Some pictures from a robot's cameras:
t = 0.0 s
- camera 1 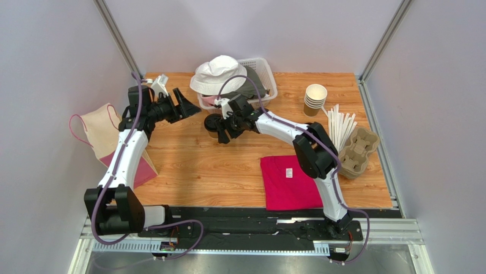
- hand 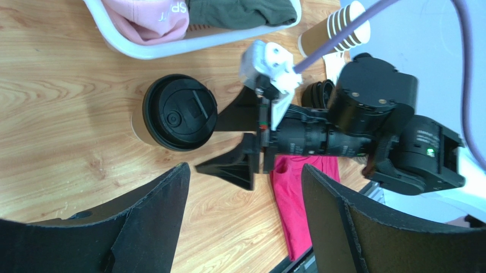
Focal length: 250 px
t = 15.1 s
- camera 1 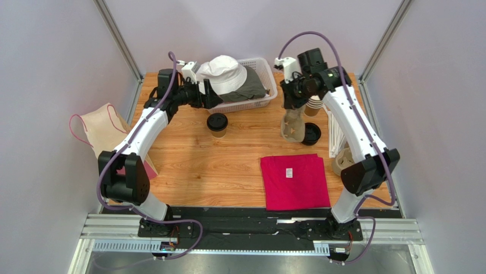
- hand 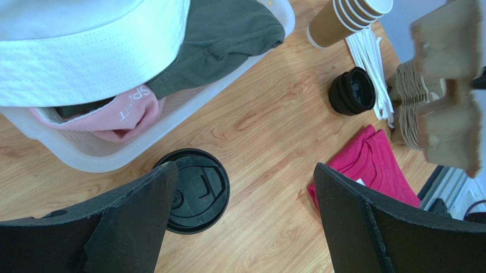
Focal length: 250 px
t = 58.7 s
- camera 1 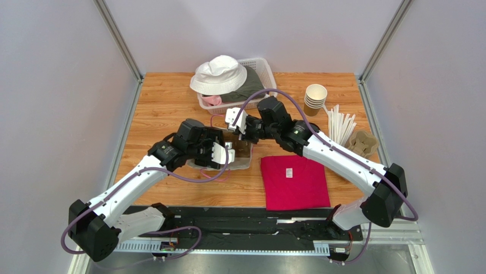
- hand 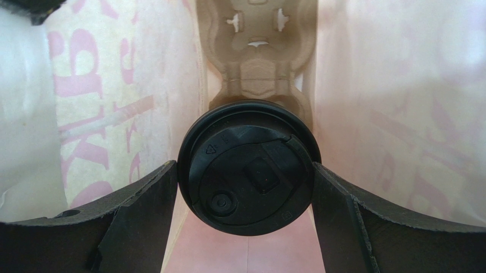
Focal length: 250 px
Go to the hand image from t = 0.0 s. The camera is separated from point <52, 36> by 28 centimeters.
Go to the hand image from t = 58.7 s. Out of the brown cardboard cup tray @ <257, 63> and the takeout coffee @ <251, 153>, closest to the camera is the takeout coffee.
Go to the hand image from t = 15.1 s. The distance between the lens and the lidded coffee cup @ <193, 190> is 25 centimeters.
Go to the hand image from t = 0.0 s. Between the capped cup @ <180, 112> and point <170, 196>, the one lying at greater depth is the capped cup @ <180, 112>.
